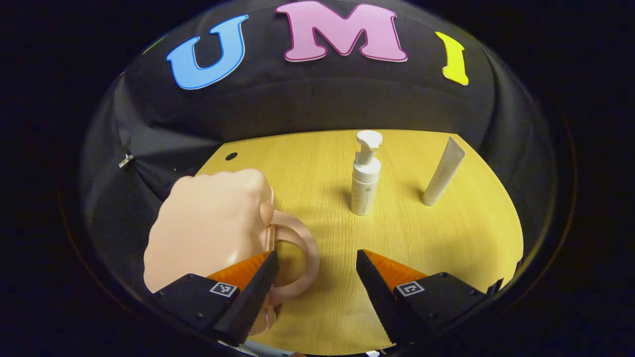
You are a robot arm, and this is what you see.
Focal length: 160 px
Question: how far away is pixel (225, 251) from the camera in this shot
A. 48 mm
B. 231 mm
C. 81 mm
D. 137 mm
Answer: D. 137 mm

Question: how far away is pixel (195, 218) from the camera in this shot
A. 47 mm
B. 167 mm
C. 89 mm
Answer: B. 167 mm

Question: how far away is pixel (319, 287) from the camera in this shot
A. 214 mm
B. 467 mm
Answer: A. 214 mm

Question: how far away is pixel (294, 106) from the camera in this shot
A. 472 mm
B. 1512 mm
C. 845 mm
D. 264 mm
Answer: A. 472 mm

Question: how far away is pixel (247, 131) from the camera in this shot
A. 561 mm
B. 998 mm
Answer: A. 561 mm

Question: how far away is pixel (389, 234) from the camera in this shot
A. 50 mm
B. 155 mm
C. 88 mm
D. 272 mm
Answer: D. 272 mm

